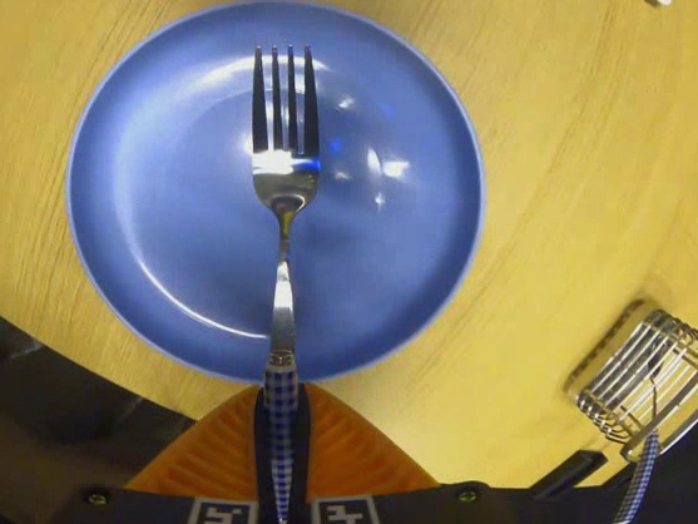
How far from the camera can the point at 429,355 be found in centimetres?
25.3

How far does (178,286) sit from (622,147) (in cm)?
28.9

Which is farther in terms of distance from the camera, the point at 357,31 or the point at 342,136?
the point at 342,136

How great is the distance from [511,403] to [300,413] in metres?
0.219

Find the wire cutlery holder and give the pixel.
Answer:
[652,375]

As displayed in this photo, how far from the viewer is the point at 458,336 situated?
0.249 meters

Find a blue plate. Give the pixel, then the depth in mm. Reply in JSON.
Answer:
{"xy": [152, 240], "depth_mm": 200}

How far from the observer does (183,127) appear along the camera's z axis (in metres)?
0.181

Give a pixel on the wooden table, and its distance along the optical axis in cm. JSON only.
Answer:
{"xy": [38, 177], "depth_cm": 19.1}

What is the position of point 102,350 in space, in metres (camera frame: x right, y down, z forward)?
(-0.163, 0.073, 0.236)

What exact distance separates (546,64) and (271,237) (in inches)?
7.70

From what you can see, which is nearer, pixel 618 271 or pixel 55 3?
pixel 55 3

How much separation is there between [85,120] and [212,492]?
17.8cm

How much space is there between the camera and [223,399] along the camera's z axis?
254mm

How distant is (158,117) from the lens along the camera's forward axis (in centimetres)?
17.4

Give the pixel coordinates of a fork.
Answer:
[285,137]

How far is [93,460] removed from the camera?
25.7cm

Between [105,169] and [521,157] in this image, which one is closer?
[105,169]

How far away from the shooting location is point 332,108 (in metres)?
0.188

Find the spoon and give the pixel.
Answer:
[638,478]

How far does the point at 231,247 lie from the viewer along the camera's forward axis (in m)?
0.208

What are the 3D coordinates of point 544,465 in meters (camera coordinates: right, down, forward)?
(0.197, 0.227, 0.320)
